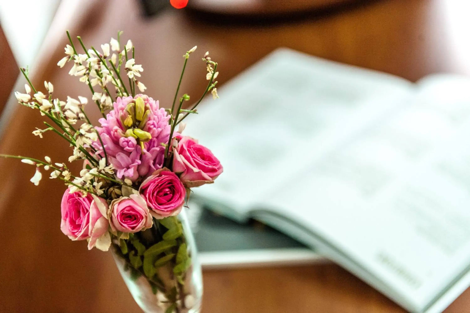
How far does the thin branch located at (203, 95) sit from the green leaf located at (160, 248)? Answer: I get 128 mm.
Any idea how far the book page located at (285, 120) is from the green stem located at (89, 80)? Answer: That's roughly 359 mm.
Find the depth of the pink hyacinth located at (132, 144). Answer: About 475 mm.
How far from the camera would you say the pink rose located at (85, 219) is? Answer: Approximately 480 mm.
Quick sanity check: the green leaf located at (160, 248) more than 1000 mm out from the camera? Reply YES or NO. Answer: NO
How far back from the lens is the thin branch located at (203, 95)? Answer: That's 504 mm.
